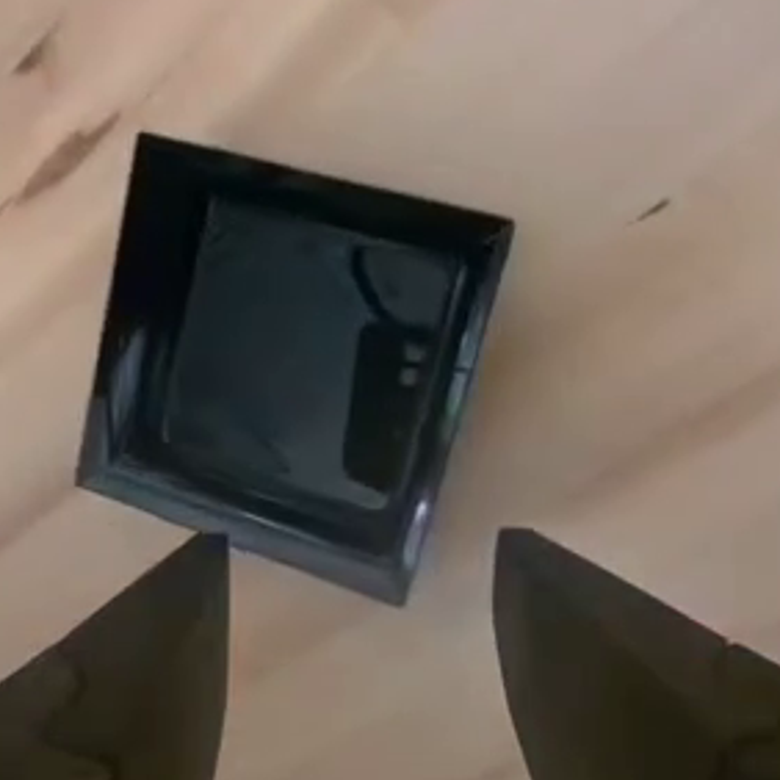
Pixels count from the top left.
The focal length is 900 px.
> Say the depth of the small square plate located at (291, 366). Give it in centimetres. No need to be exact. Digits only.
15
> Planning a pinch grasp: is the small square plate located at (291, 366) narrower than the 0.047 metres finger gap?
no
